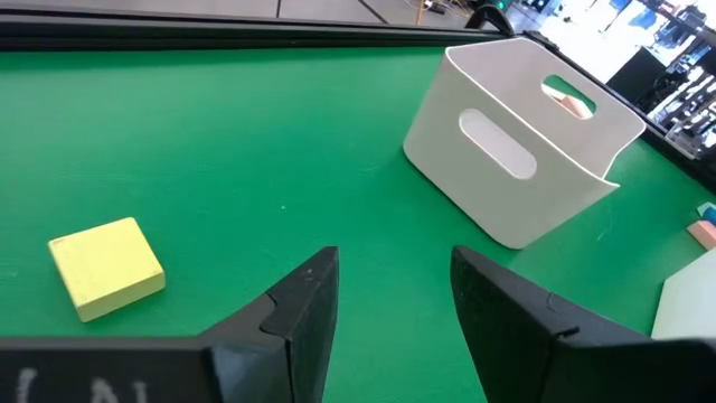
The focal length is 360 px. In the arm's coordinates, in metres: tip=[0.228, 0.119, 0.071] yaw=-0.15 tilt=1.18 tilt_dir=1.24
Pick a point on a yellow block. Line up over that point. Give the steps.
Yellow block: at (106, 266)
Going straight down, the gripper lands at: (315, 363)
Offset right in the picture ≈ -0.090 m
Offset up in the picture ≈ 0.017 m
Picture right, in the arm's axes = (cos(yaw), sin(yaw)) = (cos(-0.15), sin(-0.15)) = (0.989, -0.149)
Picture up, in the arm's axes = (-sin(yaw), cos(yaw)) = (0.149, 0.989)
Move = offset right × picture right + offset up × picture up = -0.090 × (0.989, -0.149) + 0.017 × (0.149, 0.989) = (-0.086, 0.030) m
Target = tip + move = (0.228, 0.119) + (-0.086, 0.030) = (0.142, 0.149) m
Length of the move = √((-0.086)² + 0.030²) = 0.091 m
Lined up to begin with (within 0.02 m)? 0.091 ≥ 0.02, so no
